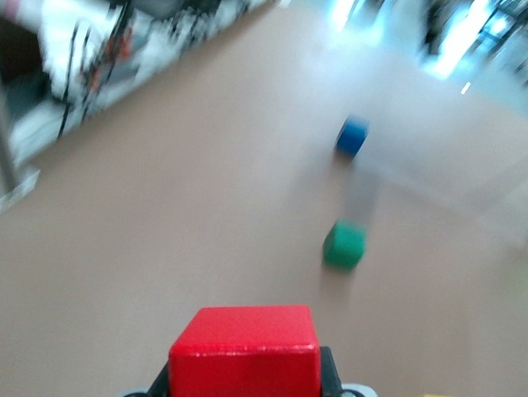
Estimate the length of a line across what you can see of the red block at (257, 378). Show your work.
Physical span ≈ 5.0 cm
Endpoints: (169, 378), (320, 378)
Span in pixels = 320 − 169 = 151 px
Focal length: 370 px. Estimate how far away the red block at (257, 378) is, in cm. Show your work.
Depth = focal length × physical span ÷ span in pixels = 370 × 5.0 ÷ 151 = 12.3 cm
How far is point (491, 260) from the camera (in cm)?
72.1
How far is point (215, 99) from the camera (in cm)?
77.4
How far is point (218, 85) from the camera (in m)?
0.813
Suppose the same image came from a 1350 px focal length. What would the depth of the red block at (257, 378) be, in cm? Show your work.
Depth = focal length × physical span ÷ span in pixels = 1350 × 5.0 ÷ 151 = 44.7 cm
